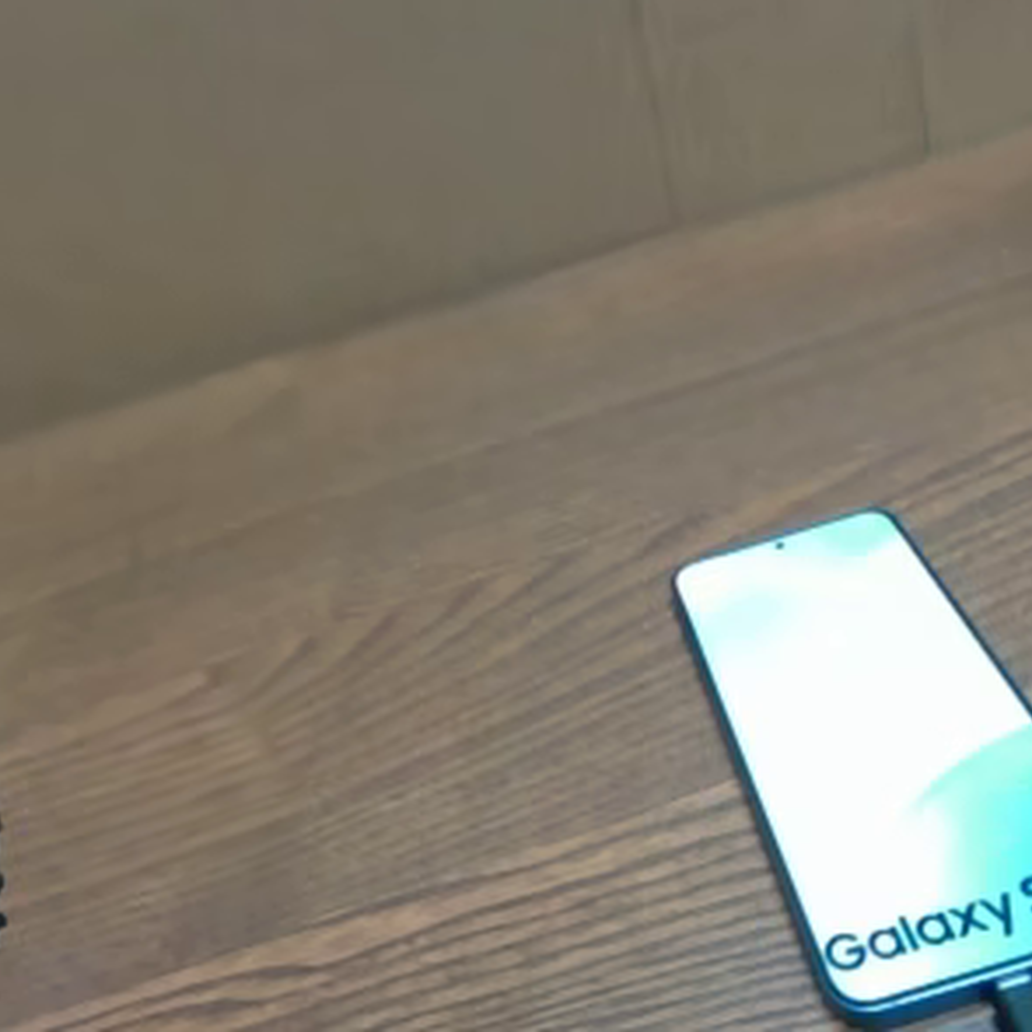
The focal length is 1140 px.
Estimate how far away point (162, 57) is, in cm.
55.4
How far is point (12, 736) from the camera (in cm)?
39.5
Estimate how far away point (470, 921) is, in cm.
28.7
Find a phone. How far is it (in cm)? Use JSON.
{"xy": [946, 844], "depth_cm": 26.2}
